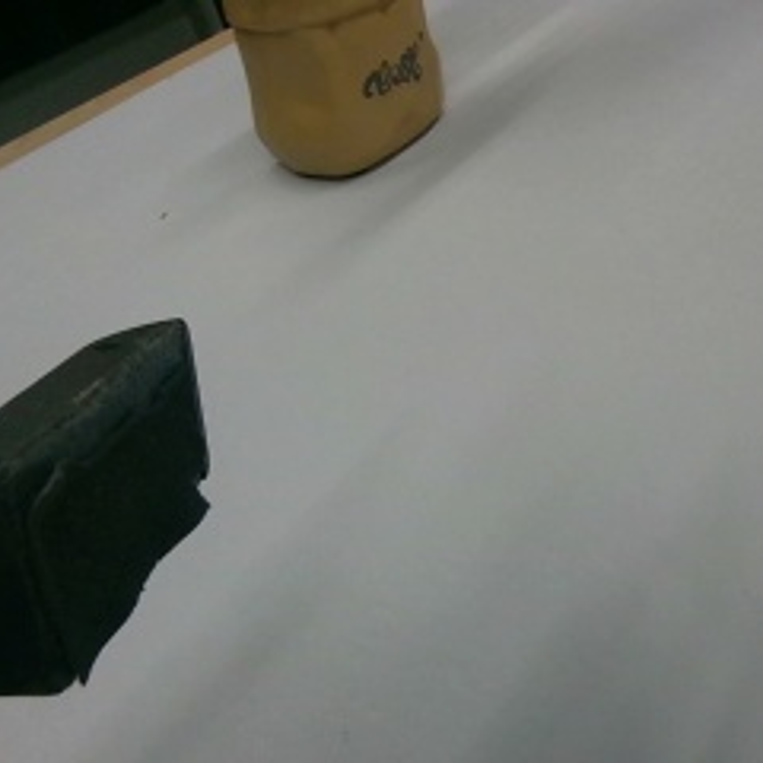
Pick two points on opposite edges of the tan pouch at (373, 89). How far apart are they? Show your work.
Physical size ~ 7.8 cm
Edge pixels: (252, 89), (440, 89)
Size in the image = 440 - 252 = 188 px
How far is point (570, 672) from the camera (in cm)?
13.5
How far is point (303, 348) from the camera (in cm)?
21.9
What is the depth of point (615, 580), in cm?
14.6
